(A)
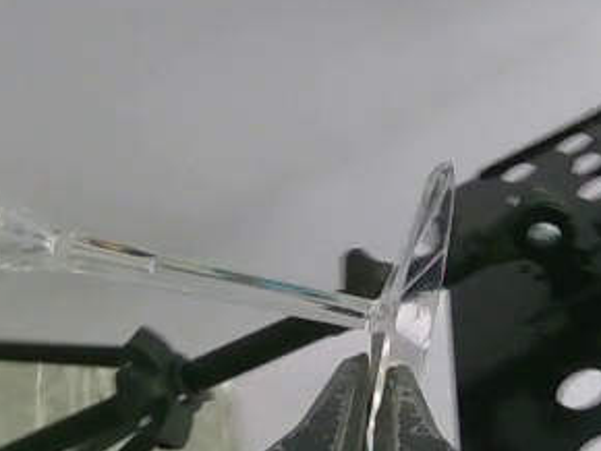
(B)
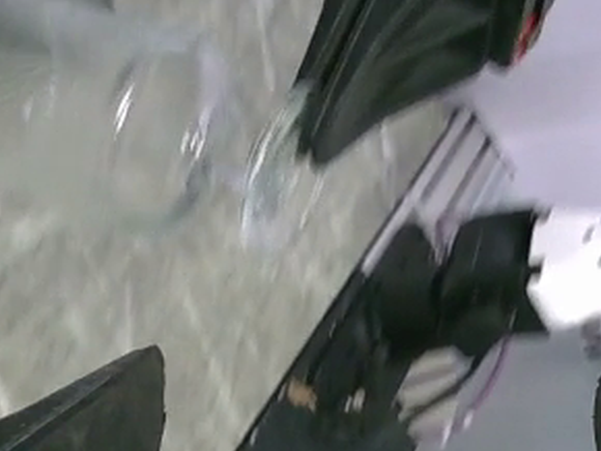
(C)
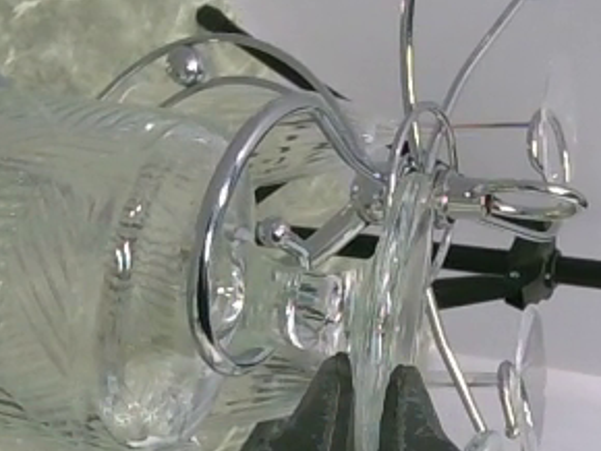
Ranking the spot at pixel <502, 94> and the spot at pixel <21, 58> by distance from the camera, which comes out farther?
the spot at pixel <502, 94>
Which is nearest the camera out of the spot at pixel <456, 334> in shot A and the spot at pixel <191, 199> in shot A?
the spot at pixel <456, 334> in shot A
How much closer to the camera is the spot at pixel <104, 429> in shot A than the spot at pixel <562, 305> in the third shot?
0.496 meters
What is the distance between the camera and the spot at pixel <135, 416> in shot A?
0.427 meters
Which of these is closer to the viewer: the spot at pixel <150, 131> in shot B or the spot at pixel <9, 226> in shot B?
the spot at pixel <150, 131> in shot B
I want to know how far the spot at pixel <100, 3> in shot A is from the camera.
0.476 meters
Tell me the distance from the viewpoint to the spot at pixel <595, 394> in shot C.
1.063 meters
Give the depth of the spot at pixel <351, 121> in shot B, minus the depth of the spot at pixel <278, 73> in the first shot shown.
-0.316 meters
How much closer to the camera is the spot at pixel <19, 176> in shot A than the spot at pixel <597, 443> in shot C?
0.431 meters
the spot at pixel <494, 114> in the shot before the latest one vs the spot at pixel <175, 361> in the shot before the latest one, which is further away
the spot at pixel <494, 114> in the shot before the latest one
